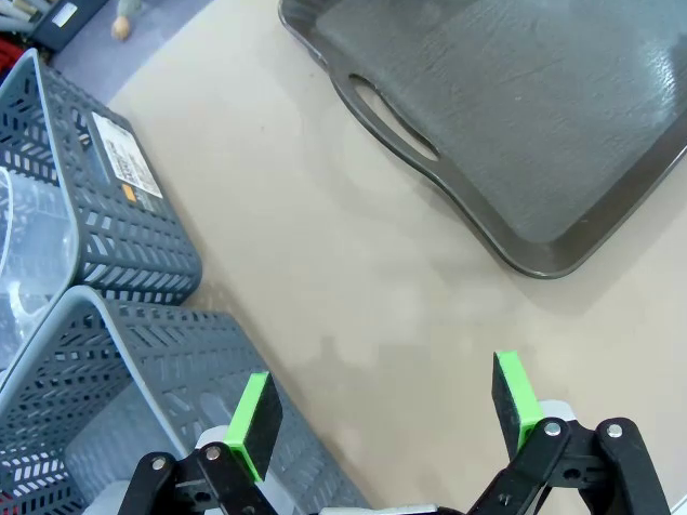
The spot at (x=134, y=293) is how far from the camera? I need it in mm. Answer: 215 mm
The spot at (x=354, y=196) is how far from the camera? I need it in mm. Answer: 259 mm
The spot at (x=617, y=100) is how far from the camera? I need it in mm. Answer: 213 mm
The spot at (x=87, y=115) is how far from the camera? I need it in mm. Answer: 241 mm
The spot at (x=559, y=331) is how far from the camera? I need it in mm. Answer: 216 mm
